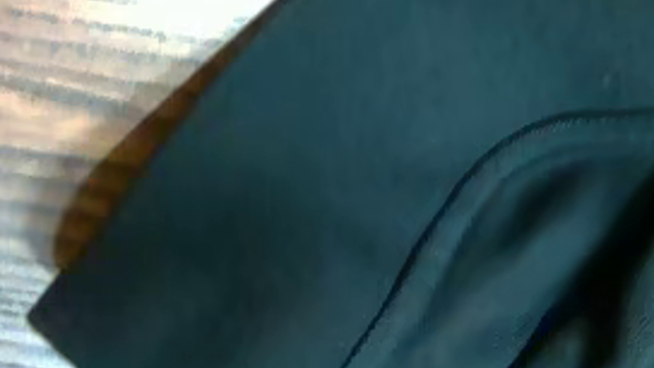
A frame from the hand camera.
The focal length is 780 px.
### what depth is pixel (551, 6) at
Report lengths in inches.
5.7 in

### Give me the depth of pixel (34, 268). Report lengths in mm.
156 mm

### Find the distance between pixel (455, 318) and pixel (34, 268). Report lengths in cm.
8.4 cm

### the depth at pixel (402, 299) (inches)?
6.2 in

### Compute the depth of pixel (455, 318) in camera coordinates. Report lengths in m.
0.163 m

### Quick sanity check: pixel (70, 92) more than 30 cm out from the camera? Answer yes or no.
no

